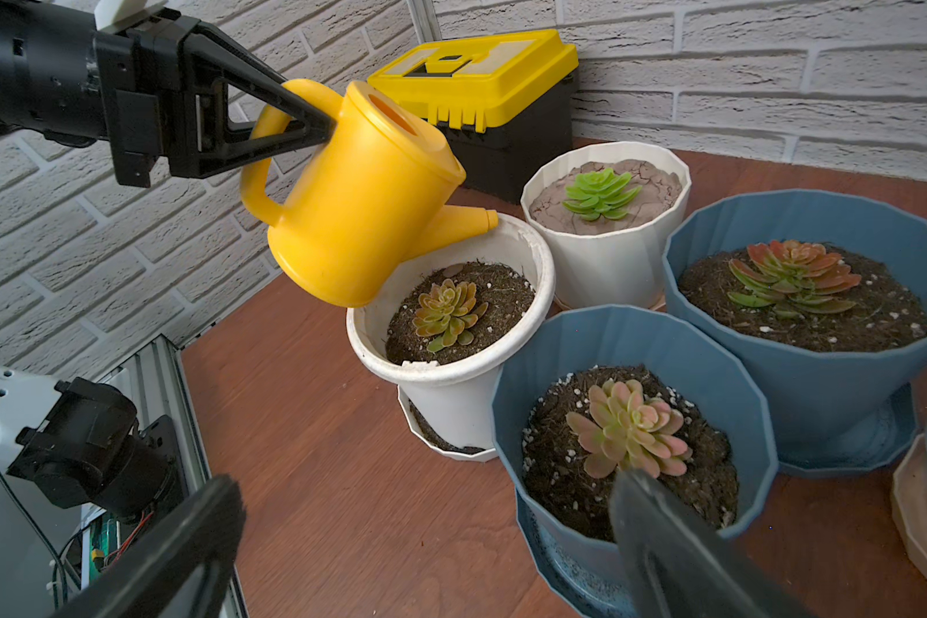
1. Tell me the end-effector-frame translation to the yellow watering can located at (362, 216). Reply in plain English.
To touch the yellow watering can located at (362, 216), the robot must shift its gripper 1.8 inches left, 0.3 inches up and 6.9 inches forward.
2. Looking at the gripper, is the white pot located at (608, 267) off to its left or its right? Reply in plain English.
Relative to my fingers, the white pot located at (608, 267) is on my right.
3. Estimate how much forward motion is left before the fingertips draw even with the white pot located at (608, 267). Reply in plain English.
Projected onto the approach axis, the distance from the fingertips to the white pot located at (608, 267) comes to 9.4 inches.
